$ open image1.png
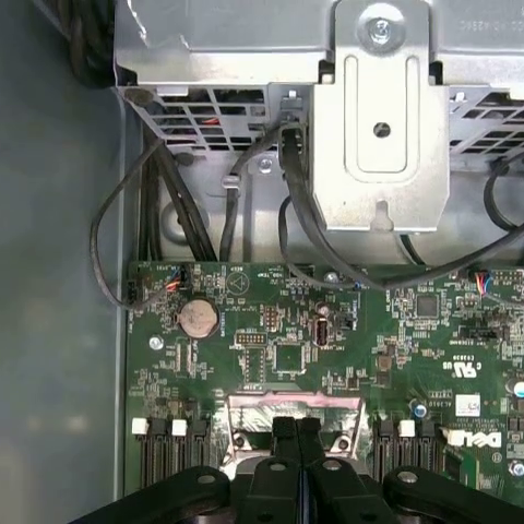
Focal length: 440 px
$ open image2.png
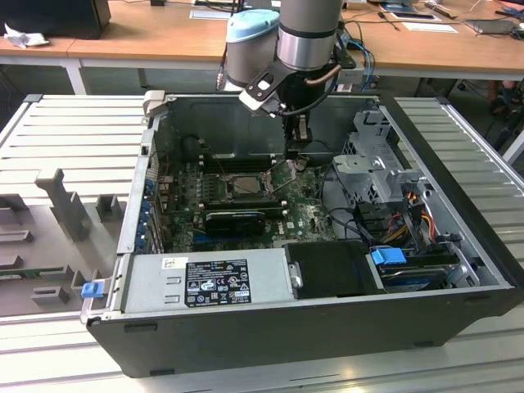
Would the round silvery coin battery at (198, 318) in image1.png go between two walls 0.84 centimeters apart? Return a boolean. False
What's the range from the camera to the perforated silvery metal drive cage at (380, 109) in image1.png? Approx. 15.4 centimeters
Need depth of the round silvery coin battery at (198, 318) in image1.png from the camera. Approx. 22.9 centimeters
